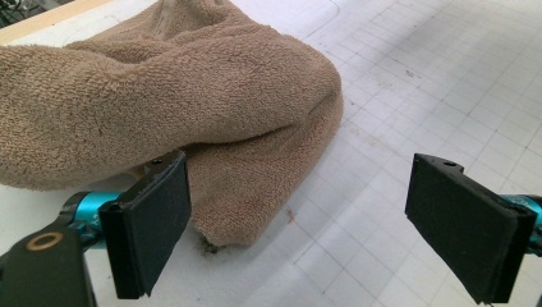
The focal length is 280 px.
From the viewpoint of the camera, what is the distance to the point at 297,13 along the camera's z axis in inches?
12.97

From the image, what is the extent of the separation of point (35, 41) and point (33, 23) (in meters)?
0.045

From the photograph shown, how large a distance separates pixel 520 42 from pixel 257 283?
1.182 ft

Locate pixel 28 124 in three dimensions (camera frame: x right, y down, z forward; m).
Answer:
(-0.119, -0.014, 0.135)

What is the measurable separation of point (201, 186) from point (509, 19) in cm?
38.9

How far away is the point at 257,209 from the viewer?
0.169m

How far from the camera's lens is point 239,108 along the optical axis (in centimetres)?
15.8

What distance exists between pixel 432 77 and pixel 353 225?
177mm

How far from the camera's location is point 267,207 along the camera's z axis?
17.1 cm

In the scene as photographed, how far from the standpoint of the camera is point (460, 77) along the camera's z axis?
0.877 ft

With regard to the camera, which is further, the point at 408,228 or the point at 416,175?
the point at 408,228

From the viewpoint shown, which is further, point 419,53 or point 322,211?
point 419,53

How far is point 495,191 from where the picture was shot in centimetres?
20.2

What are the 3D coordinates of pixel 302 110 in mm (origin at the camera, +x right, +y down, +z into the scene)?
(19, -27, 172)

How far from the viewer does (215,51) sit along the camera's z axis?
155 mm

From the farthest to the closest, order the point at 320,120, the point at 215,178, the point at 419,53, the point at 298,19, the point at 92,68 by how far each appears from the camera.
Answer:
the point at 298,19, the point at 419,53, the point at 320,120, the point at 215,178, the point at 92,68

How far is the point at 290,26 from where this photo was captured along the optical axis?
0.315m

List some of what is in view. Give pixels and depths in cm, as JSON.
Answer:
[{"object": "towel", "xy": [192, 96], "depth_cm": 14.8}]
